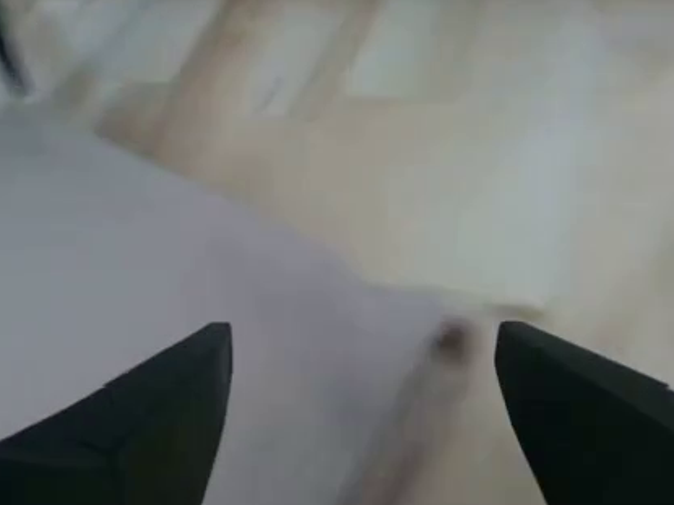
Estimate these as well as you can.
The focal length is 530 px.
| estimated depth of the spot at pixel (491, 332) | 15.0 centimetres |
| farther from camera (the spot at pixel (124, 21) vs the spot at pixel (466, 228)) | the spot at pixel (124, 21) |
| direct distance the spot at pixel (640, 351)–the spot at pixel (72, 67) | 28.2 centimetres |
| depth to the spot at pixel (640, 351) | 13.9 centimetres |
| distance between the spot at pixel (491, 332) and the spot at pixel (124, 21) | 25.3 centimetres |
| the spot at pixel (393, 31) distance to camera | 22.5 centimetres |
